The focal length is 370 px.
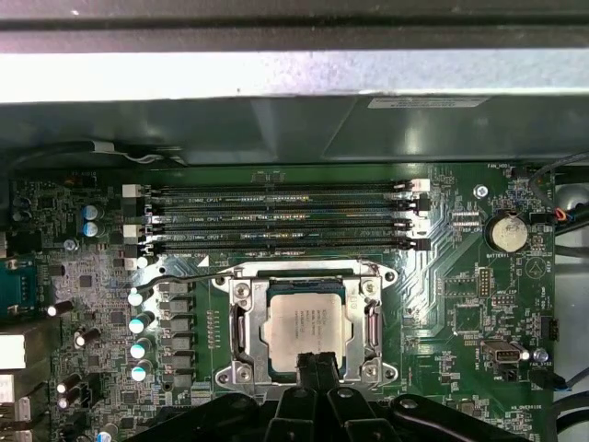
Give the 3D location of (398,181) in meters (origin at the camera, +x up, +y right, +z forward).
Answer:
(0.024, 0.057, 0.199)

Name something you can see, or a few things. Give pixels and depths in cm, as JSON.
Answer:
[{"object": "cpu", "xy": [308, 324], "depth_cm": 19.8}]

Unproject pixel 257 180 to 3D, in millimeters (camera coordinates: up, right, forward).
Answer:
(25, -20, 202)

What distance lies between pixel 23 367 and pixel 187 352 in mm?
77

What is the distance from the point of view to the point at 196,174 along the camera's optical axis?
20.2 centimetres

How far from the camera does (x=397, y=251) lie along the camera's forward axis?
206mm

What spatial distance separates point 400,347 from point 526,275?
0.275 feet

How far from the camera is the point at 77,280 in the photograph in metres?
0.203

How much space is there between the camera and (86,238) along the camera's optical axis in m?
0.202

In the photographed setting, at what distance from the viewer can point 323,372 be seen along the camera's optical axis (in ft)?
0.435

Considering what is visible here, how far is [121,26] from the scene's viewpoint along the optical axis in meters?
0.051

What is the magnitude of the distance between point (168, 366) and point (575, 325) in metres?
0.247

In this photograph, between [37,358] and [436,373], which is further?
[436,373]

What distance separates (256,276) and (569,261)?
7.63 inches

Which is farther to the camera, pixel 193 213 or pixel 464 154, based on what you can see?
pixel 193 213

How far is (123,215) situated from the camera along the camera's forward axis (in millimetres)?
185

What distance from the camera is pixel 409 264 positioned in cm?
20.6
